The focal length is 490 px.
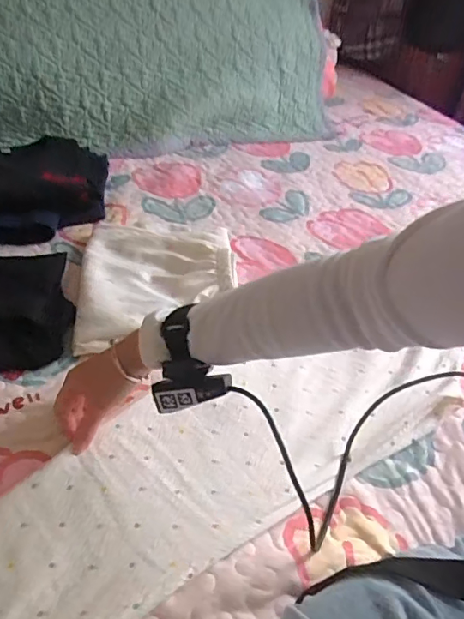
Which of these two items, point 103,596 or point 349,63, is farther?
point 349,63

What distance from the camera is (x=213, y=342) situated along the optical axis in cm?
42.7

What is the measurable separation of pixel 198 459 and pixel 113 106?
2.556 ft

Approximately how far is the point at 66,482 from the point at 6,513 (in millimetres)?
58

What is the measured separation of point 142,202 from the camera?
879 mm

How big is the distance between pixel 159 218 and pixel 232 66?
17.85 inches

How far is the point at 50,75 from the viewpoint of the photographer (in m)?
0.920

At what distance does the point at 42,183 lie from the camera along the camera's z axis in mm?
770

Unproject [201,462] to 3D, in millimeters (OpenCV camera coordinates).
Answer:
(-32, 157, 506)

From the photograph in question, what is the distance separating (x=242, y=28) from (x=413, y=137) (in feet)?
1.656

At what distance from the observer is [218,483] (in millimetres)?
489

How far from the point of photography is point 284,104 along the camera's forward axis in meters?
1.163

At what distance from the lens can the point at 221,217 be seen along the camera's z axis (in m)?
0.871

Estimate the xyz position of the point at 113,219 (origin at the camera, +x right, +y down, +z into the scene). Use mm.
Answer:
(-205, -157, 823)

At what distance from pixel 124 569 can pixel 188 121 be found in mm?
882

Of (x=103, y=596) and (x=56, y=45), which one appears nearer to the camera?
(x=103, y=596)

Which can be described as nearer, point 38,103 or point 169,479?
point 169,479

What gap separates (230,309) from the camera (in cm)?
42.0

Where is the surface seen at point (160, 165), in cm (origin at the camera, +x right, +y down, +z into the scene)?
(-14.9, -30.0, 99.7)

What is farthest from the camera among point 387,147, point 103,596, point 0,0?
point 387,147

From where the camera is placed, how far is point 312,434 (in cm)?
54.8

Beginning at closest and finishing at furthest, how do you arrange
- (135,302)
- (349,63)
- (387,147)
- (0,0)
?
(135,302), (0,0), (387,147), (349,63)

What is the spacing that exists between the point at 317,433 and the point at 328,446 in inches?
0.67
